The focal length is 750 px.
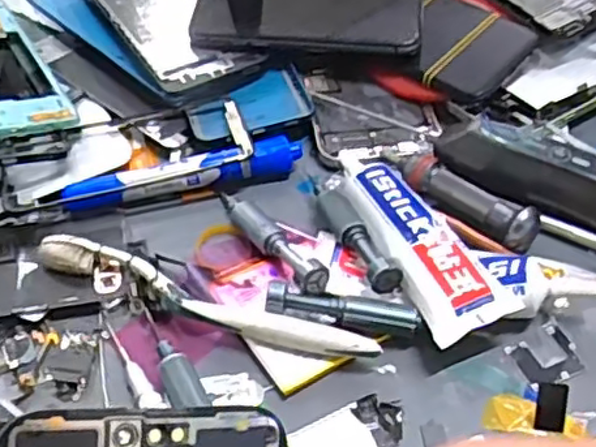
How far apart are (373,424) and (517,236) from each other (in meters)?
0.128

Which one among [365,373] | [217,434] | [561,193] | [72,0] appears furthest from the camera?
[72,0]

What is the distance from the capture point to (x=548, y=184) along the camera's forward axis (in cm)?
40.9

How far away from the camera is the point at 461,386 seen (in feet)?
1.150

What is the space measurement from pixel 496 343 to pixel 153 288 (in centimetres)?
17.1

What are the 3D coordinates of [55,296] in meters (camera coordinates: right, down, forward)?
(-0.122, 0.037, 0.378)

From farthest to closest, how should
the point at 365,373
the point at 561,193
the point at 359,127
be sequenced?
the point at 359,127 > the point at 561,193 > the point at 365,373

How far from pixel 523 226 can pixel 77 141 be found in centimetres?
26.0

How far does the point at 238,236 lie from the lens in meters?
0.408

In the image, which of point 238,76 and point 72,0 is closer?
point 238,76

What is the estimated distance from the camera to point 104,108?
0.469 m

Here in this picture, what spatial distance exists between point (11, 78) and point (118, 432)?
35.0cm

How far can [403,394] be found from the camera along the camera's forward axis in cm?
34.7

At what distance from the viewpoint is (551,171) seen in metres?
0.405

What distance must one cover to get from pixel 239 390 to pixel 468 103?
23.1cm

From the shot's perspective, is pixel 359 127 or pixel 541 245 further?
pixel 359 127

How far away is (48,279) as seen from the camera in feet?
1.260

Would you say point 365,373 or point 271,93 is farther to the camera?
point 271,93

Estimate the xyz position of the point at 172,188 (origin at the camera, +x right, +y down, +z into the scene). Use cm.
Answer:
(-7.1, -2.0, 42.5)

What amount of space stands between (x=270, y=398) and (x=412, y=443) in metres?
0.068

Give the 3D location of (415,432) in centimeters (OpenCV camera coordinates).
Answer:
(5.3, 9.4, 33.5)

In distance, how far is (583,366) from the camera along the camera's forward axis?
0.356 meters

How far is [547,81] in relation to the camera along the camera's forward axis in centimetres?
48.1
